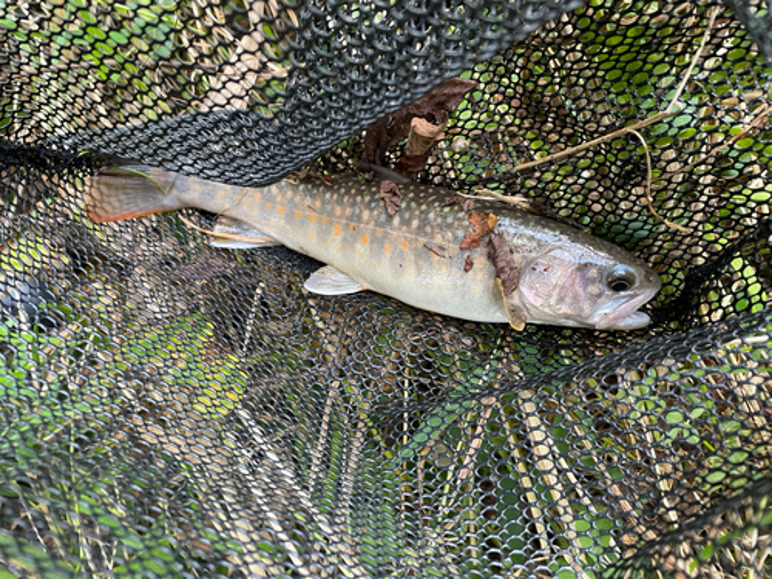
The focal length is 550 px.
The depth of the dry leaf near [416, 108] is 233 mm.
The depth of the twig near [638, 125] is 221 mm.
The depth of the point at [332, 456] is 218 mm.
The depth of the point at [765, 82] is 208 mm.
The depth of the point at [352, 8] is 169 mm.
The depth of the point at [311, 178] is 273 mm.
